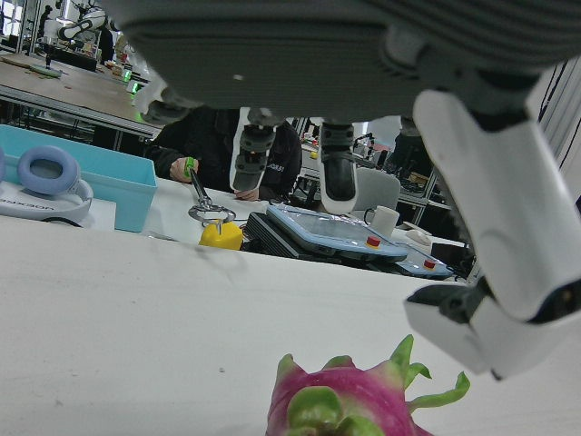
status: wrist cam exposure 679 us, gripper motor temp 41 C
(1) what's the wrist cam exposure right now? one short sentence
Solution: The wrist cam exposure is 679 us.
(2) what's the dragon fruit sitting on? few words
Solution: A white table
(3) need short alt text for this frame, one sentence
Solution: A robot hand hangs over a pink dragon fruit on a white table in a cluttered lab.
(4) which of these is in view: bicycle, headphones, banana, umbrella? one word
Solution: Headphones
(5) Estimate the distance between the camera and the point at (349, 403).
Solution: 23.9 centimeters
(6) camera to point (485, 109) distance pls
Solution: 7.4 centimeters
